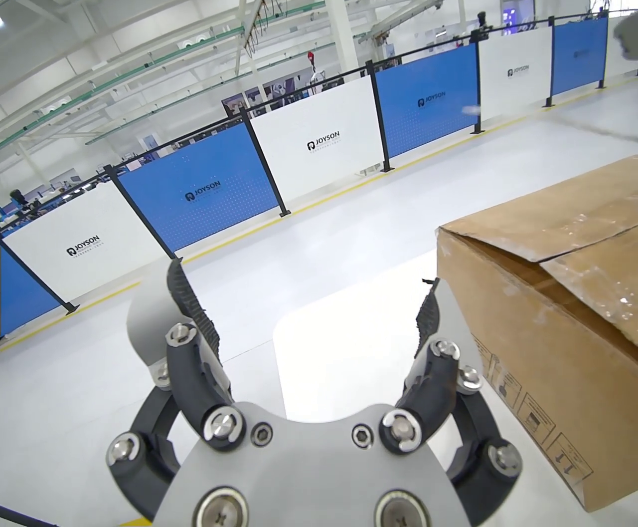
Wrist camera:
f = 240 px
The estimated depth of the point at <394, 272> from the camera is 1.6 feet.
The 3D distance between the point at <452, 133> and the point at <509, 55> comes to 3.8 feet.
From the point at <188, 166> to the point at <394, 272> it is 8.6 feet.
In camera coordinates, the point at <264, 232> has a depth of 8.5 feet.
